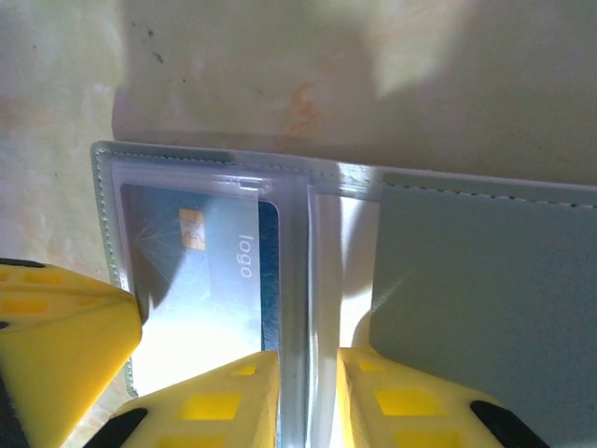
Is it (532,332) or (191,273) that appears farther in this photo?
(191,273)

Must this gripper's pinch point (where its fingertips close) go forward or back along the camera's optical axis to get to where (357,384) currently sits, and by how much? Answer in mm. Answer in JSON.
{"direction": "back", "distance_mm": 22}

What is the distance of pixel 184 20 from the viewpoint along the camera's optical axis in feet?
0.319

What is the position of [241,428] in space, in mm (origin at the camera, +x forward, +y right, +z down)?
(58, -10, 33)

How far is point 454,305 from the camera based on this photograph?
7.6cm

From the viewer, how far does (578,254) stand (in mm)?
63

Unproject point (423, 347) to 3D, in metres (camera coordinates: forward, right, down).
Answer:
(0.082, 0.028, 0.028)

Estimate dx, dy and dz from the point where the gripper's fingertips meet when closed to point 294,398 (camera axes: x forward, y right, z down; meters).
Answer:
(0.010, -0.004, 0.013)

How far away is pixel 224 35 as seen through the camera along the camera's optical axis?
0.092m

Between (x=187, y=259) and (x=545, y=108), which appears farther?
(x=187, y=259)

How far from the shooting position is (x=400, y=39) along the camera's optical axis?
72mm

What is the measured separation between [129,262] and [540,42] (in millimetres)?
122

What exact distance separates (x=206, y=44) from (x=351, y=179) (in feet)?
0.176

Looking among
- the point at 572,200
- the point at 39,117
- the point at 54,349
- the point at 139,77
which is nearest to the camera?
the point at 572,200

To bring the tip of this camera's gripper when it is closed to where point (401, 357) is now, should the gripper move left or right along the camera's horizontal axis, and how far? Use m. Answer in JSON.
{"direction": "right", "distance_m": 0.022}

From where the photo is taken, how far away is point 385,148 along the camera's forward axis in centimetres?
8.0

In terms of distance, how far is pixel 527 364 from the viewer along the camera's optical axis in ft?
0.237

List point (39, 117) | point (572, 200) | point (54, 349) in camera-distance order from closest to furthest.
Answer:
point (572, 200) → point (54, 349) → point (39, 117)

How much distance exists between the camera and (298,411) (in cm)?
10.4

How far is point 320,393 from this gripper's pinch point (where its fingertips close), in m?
0.013

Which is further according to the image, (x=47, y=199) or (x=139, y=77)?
(x=47, y=199)

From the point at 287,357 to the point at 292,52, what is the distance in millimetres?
78

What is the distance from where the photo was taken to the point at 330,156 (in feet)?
0.284

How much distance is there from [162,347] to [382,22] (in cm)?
11.6

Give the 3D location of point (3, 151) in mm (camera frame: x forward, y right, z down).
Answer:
(166, -137, -34)

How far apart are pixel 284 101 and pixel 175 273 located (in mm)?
57

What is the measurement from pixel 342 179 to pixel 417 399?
0.048m
